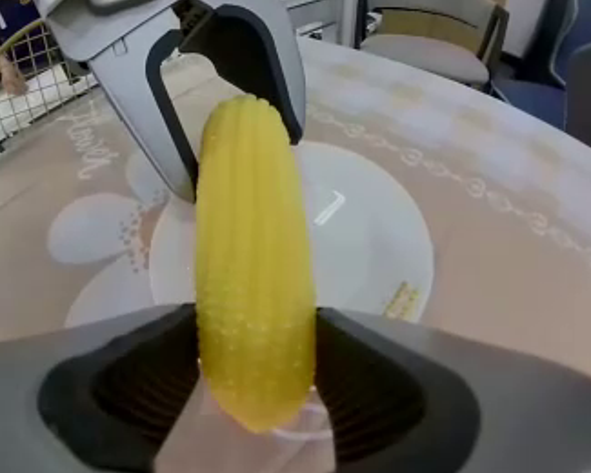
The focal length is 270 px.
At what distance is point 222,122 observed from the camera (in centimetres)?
12.5

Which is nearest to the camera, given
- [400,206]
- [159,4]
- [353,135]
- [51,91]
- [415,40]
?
[159,4]

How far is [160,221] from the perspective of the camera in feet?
0.520

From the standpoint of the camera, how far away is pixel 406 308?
13.6cm

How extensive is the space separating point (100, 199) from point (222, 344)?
0.164 meters

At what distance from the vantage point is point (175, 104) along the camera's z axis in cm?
25.0

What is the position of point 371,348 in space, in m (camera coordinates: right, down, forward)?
(0.021, 0.032, 0.077)

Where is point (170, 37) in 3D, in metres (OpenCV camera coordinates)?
(-0.058, -0.093, 0.099)

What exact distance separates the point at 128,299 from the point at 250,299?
0.304ft

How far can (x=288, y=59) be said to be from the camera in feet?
0.438

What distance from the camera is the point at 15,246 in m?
0.152

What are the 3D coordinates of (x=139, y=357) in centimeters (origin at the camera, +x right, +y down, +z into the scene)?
(-4.0, 3.4, 6.5)

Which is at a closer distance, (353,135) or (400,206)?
(400,206)

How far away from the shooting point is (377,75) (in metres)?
0.266

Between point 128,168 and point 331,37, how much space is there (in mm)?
1913

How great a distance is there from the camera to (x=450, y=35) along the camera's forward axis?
0.856 m

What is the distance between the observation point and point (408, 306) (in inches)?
5.36

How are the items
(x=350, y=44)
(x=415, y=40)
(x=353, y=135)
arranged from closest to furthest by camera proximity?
(x=353, y=135) < (x=415, y=40) < (x=350, y=44)

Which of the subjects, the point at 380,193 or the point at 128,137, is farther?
the point at 128,137

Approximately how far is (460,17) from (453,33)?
0.246ft

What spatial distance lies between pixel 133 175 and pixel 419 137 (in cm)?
23.8

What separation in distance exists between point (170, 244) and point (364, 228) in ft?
0.378
